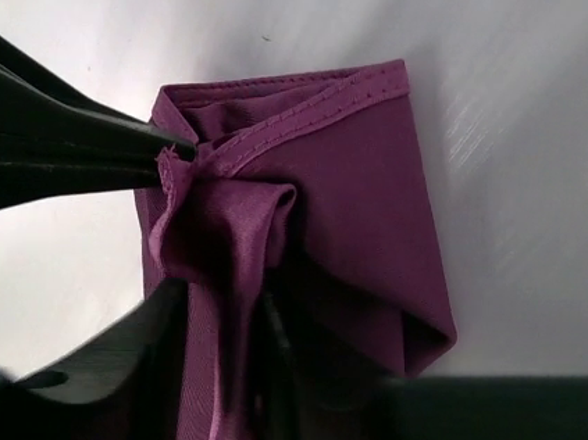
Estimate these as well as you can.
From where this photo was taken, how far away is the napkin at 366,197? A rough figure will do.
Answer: roughly 122 millimetres
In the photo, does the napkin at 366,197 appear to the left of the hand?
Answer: no
